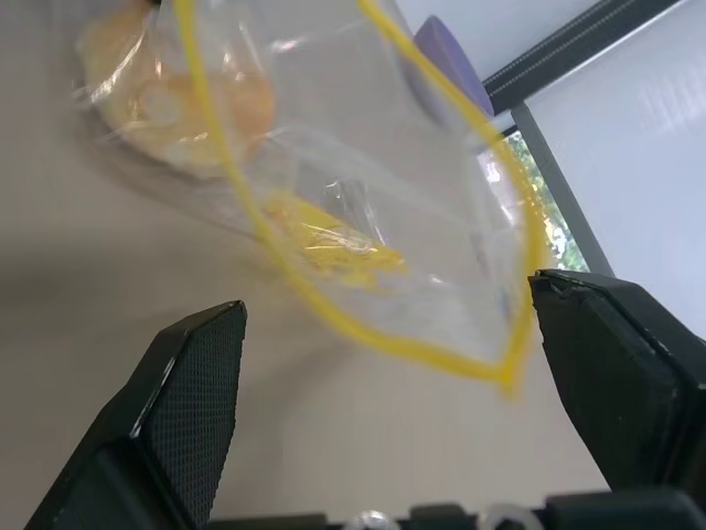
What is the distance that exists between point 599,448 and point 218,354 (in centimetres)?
7.1

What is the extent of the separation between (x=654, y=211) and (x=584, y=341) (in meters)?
0.789

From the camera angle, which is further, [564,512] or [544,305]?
[544,305]

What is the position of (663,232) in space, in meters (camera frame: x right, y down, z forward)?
(0.510, -0.052, 0.701)

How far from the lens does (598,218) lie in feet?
2.446

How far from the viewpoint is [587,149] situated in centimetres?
75.8

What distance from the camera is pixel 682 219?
0.689 metres

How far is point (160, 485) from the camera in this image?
63mm

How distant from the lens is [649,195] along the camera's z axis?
28.09 inches

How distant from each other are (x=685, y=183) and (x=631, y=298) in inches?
31.58

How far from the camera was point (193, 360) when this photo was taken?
0.074 meters

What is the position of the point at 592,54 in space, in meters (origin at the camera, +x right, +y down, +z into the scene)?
(0.385, -0.331, 0.682)

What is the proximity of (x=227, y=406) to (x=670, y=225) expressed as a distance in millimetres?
820

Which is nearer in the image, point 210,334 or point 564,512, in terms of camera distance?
point 564,512

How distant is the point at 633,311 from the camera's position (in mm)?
68

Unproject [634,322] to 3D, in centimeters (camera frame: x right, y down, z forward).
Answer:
(4.4, 0.9, 6.6)

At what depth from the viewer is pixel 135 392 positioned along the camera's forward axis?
6.5 centimetres

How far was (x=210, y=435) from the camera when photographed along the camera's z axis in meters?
0.079
